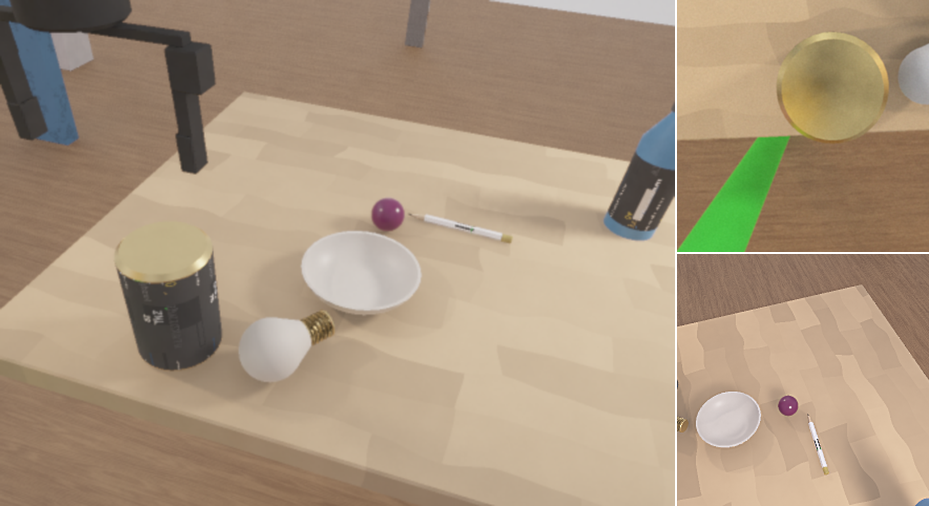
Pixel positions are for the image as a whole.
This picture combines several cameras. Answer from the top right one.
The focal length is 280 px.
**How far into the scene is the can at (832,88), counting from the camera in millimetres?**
The depth is 181 mm.

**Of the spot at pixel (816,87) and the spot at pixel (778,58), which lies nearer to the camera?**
It looks like the spot at pixel (816,87) is nearer.

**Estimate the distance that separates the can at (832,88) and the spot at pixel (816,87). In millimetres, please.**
About 10 mm.

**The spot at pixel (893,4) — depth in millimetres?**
The camera is 262 mm from the spot at pixel (893,4).

